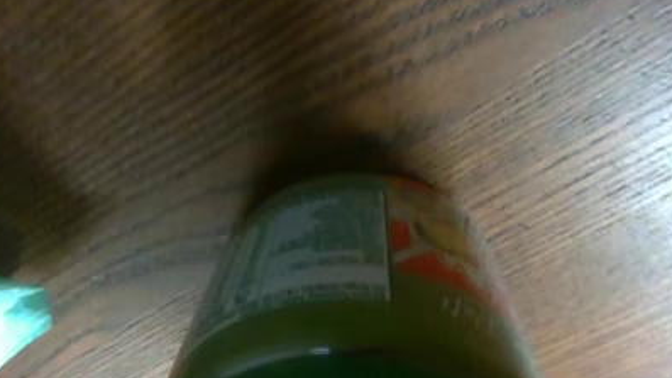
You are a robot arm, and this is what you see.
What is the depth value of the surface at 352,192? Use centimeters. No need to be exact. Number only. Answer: 11
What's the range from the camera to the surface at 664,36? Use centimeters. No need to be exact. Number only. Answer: 11
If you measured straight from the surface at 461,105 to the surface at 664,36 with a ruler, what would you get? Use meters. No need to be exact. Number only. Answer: 0.04
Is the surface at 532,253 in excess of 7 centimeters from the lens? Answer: yes
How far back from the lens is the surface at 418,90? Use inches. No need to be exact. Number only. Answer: 5
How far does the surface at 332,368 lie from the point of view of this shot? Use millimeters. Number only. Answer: 65
